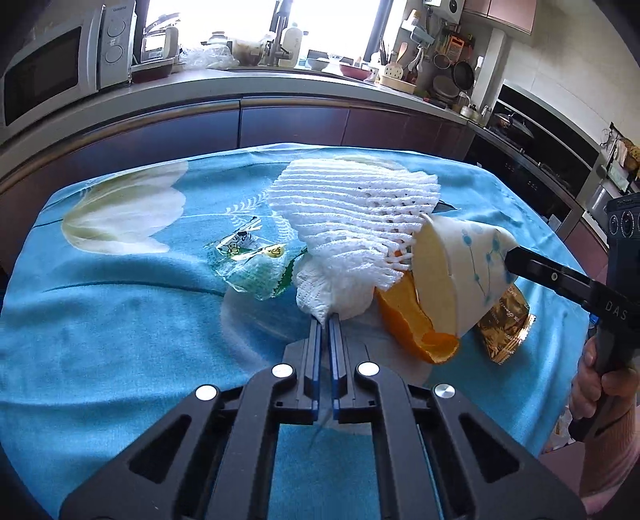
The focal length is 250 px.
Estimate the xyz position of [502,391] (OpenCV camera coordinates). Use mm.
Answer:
(144, 105, 136)

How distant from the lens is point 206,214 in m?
0.202

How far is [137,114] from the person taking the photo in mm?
310

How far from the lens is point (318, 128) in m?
0.621

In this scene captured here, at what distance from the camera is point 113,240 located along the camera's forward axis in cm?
15.4

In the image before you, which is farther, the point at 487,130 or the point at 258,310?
the point at 487,130

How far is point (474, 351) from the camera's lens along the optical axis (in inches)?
6.27

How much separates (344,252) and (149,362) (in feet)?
0.430

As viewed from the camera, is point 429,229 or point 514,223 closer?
point 429,229

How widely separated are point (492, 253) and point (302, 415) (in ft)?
0.491

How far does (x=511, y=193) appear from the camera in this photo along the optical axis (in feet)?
1.552

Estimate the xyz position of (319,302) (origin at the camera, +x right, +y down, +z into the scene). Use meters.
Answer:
(-0.002, 0.021, 0.122)

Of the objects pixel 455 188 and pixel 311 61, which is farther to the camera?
pixel 311 61

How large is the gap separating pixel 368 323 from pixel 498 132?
1717mm

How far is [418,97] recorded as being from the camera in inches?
39.52

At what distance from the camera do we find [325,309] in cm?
11.9

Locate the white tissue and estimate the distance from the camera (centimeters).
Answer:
(332,289), 12.5 centimeters

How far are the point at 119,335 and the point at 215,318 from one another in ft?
0.230
